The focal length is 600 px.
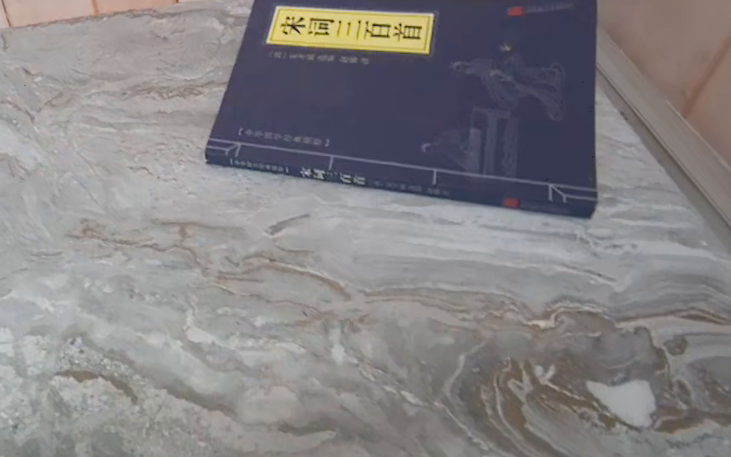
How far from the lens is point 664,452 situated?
256 mm

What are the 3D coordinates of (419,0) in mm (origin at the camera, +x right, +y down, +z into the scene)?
(27, -127, 397)

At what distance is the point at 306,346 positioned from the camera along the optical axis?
0.865ft

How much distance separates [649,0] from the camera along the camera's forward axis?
0.458 m

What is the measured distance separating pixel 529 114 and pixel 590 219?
0.189 feet

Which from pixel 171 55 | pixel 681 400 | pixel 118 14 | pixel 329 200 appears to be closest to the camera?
pixel 681 400

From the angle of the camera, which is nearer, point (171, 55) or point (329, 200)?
point (329, 200)

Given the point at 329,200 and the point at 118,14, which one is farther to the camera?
the point at 118,14

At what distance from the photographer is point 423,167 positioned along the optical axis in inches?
12.96

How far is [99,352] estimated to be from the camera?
24.6 cm

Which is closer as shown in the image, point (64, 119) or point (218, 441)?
point (218, 441)

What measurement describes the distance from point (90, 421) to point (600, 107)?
0.306 m

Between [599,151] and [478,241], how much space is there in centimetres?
8.7

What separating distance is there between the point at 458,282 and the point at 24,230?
0.217 m

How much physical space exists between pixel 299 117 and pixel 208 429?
0.175m

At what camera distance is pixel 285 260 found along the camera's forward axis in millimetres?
292

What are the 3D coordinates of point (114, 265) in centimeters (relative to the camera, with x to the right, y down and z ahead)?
(-12.2, 1.7, 27.8)

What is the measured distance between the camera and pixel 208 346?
25.6 cm

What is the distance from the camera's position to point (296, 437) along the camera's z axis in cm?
23.6

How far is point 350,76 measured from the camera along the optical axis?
36.2 centimetres

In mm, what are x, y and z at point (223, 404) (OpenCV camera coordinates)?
(-57, 67, 240)

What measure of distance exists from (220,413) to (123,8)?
327mm

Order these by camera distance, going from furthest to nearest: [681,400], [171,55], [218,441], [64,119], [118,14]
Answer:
[118,14], [171,55], [64,119], [681,400], [218,441]
